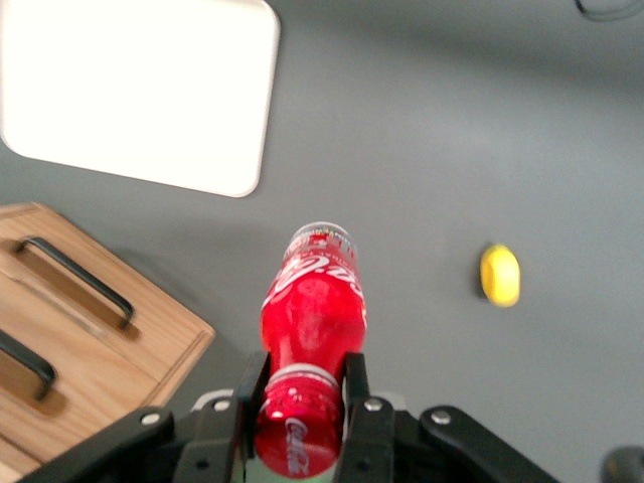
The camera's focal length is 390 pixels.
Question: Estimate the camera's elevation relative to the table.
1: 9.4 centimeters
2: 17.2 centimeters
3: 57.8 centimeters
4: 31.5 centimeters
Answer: 3: 57.8 centimeters

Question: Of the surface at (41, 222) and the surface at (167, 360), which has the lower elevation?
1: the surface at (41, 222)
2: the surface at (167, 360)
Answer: 1: the surface at (41, 222)

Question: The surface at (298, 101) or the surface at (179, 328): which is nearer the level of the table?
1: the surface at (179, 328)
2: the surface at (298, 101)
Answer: 2: the surface at (298, 101)

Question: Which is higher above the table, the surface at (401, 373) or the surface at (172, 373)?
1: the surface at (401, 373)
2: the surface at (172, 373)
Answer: 2: the surface at (172, 373)

